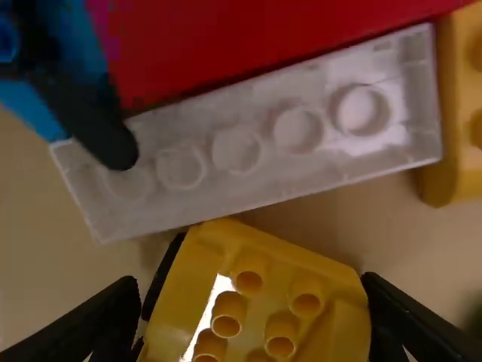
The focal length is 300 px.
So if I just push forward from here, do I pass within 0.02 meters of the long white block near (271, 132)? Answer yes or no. no
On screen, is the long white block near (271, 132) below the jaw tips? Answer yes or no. no
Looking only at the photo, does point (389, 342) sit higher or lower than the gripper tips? lower
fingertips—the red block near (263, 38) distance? 7.4 centimeters
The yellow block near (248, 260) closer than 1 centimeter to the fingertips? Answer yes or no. no
